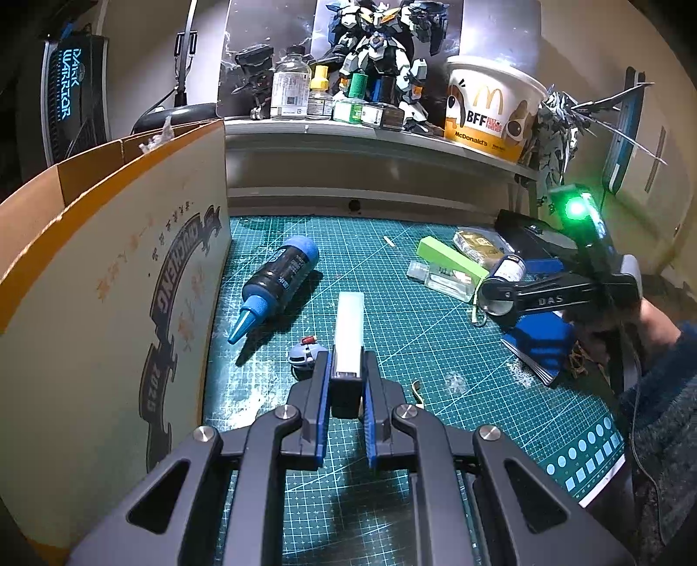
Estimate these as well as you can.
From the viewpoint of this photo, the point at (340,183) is 427 millimeters away.
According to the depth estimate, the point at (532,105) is 251 millimeters from the camera.
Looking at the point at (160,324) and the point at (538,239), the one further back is the point at (538,239).
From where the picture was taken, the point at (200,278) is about 185 millimeters away.
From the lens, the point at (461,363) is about 218 millimeters away.
